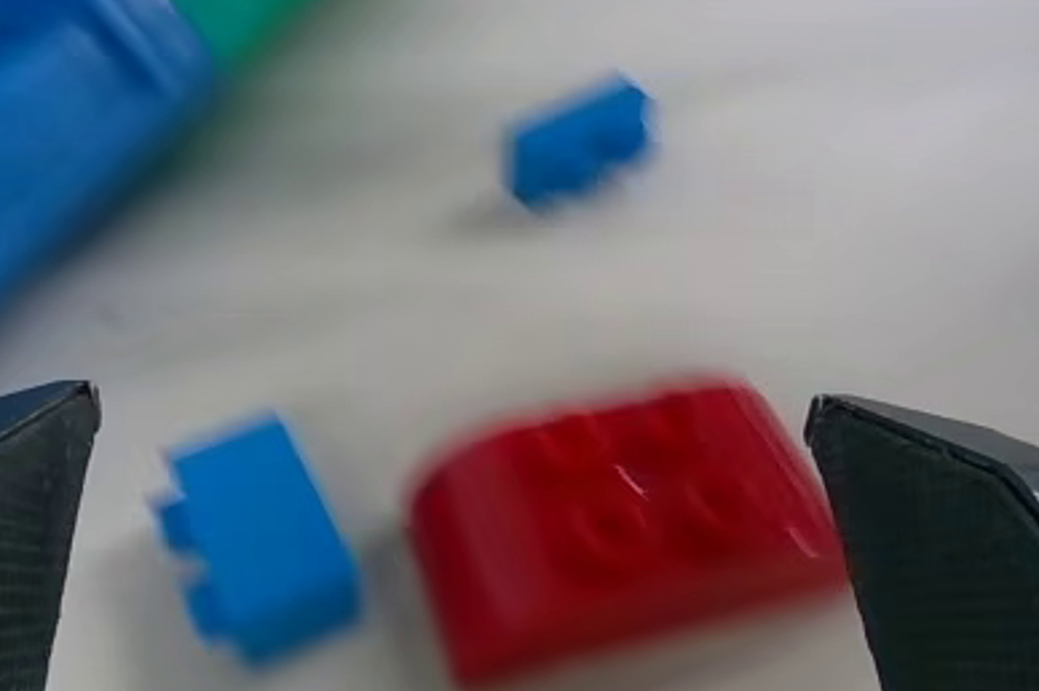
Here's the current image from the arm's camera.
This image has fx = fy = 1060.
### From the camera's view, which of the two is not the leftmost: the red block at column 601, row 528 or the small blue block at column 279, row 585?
The red block.

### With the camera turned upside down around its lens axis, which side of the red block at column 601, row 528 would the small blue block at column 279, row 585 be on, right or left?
Right.

